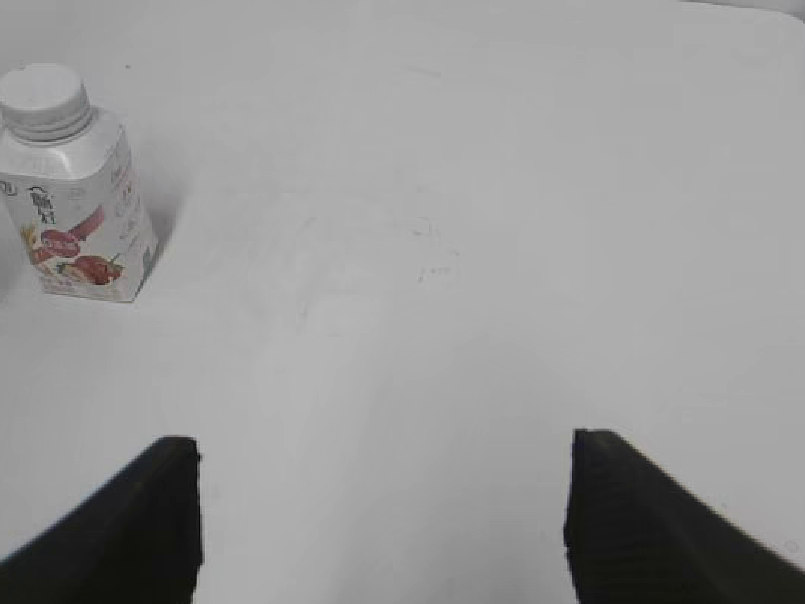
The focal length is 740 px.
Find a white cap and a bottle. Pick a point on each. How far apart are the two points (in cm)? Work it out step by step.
White cap: at (42, 101), depth ≈ 34.6 cm
Bottle: at (59, 158), depth ≈ 35.8 cm
Gap across the image ≈ 2.4 cm
Depth gap = 35.8 − 34.6 = 1.2 cm
Distance = √(gap across the image² + depth gap²) = √(2.4² + 1.2²) = 2.7 cm
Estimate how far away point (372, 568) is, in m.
0.35
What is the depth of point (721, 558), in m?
0.08
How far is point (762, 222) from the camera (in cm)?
50.1
